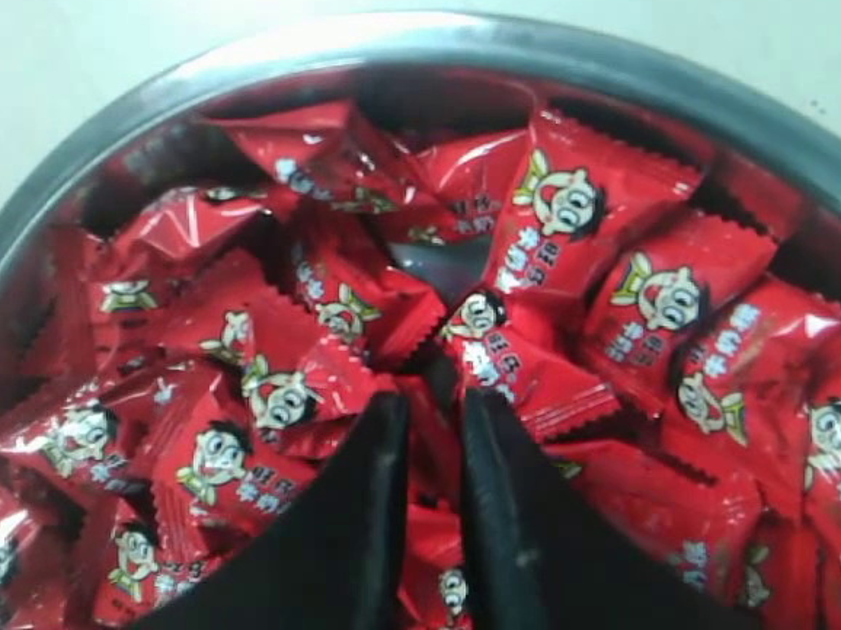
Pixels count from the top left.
Query: How far ahead of the fingertips, along the approach axis, is the bowl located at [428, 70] in centimetres? A rough figure will do. Number only.
Result: 2
Query: wrist view, how much up or down to line the jaws with the bowl in centimetres? A rough figure will do.
Result: up by 6
